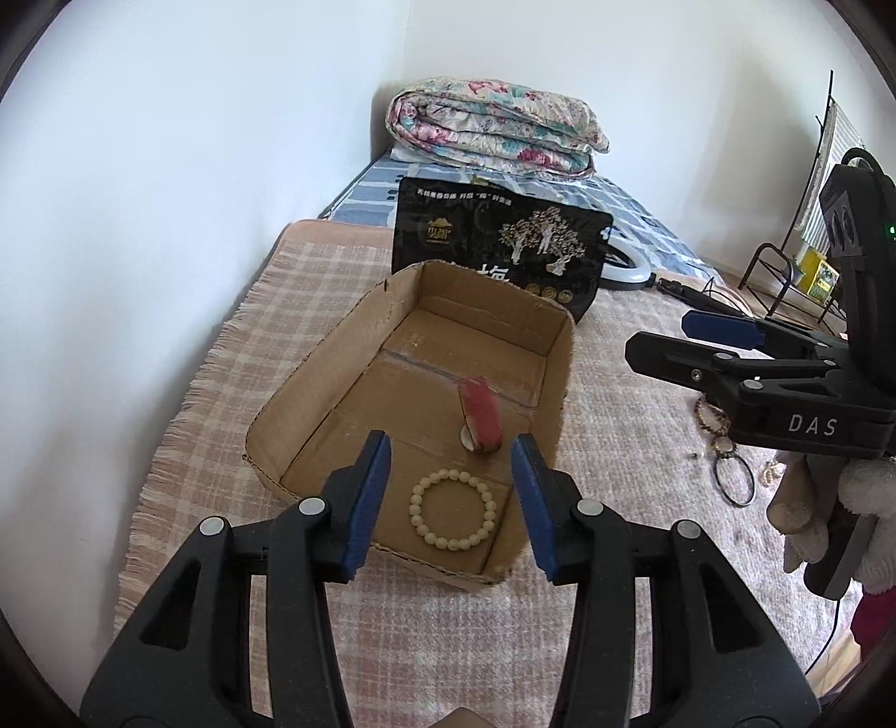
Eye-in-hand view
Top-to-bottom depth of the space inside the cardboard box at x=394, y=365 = 6 centimeters
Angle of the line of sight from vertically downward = 44 deg
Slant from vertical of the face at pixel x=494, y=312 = 8 deg
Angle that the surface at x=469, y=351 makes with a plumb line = 87 deg
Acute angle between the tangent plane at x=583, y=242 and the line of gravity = 8 deg
